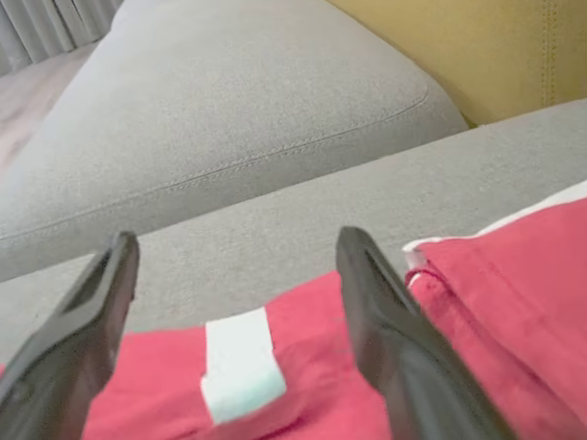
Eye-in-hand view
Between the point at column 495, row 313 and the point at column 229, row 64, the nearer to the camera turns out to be the point at column 495, row 313.
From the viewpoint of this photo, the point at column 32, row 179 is 52.2cm away.
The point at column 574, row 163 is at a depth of 29.3cm.
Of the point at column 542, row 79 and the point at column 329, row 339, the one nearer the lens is the point at column 329, row 339.
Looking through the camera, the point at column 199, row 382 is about 17.0cm away.
